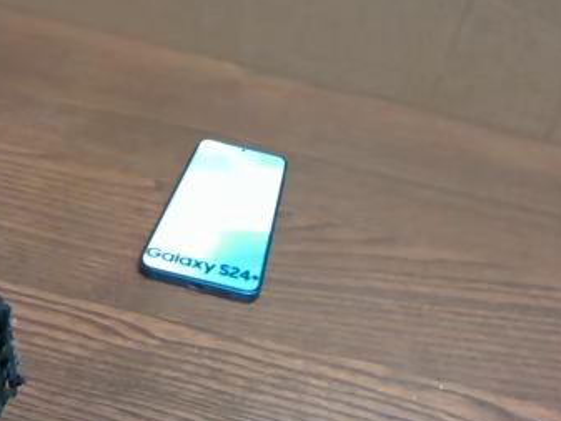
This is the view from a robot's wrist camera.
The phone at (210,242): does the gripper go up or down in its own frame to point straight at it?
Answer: down
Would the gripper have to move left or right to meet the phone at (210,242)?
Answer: left
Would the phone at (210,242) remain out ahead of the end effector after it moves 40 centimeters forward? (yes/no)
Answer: no
